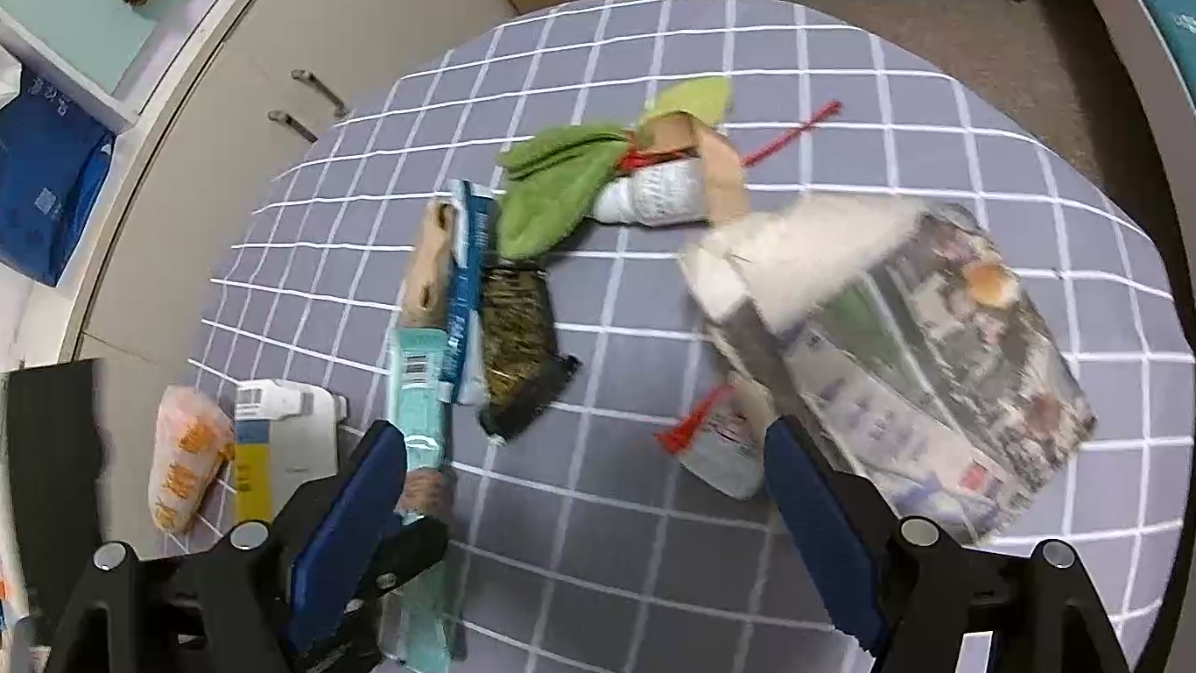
**Question:** open gripper how much for the small white bottle at pixel column 662, row 193?
**Answer:** That'd be about 24 millimeters.

